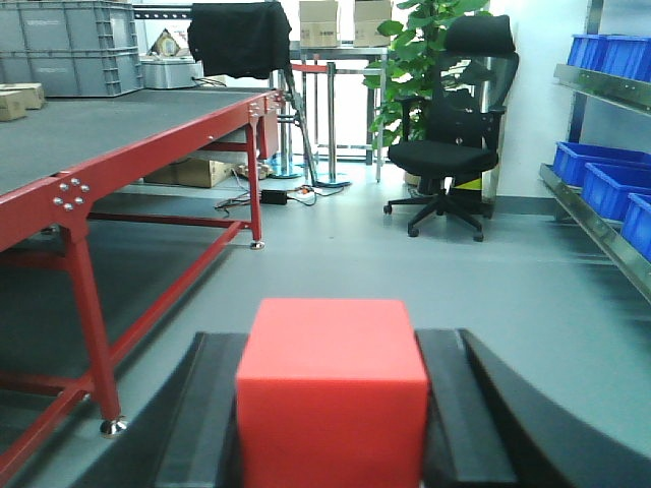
Question: What depth would a depth sensor at the camera report for the point at (333, 390) (m)? Answer in JSON.
Answer: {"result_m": 0.07}

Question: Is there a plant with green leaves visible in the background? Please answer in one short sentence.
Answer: Yes, a plant with green leaves is visible in the background.

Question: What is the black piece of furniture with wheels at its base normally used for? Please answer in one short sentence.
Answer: It is normally used for sitting, typically at a desk or workstation.

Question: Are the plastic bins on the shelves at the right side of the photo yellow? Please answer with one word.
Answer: No

Question: Distance of the surface at (509, 147) from camera < 2.8 m? Answer in JSON.
Answer: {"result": false}

